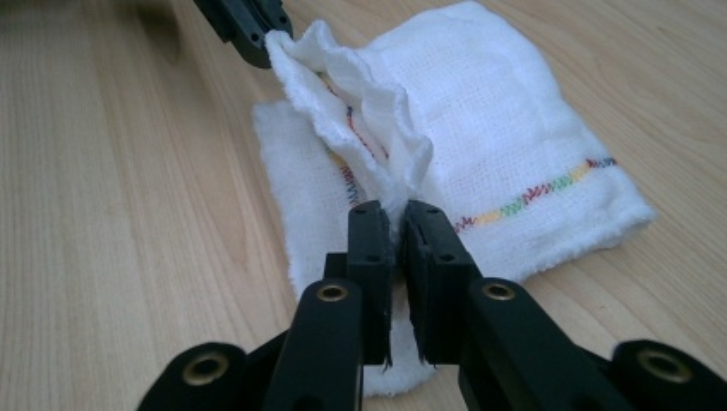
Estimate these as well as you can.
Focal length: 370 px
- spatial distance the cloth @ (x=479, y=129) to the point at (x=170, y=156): 14.6 cm
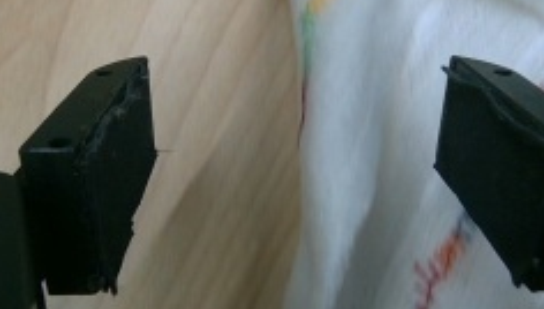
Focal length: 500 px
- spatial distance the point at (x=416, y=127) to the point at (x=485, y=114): 3.6 cm
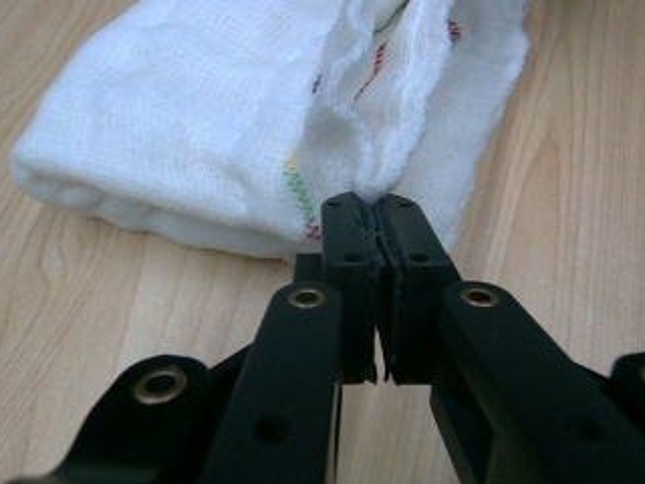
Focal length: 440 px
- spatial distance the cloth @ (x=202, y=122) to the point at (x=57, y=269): 7.7 cm
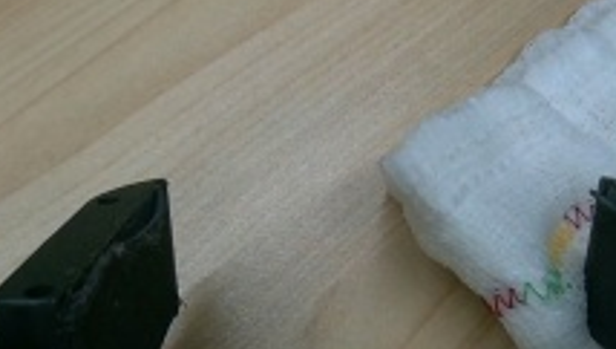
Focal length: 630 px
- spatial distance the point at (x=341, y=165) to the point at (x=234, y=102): 2.6 cm
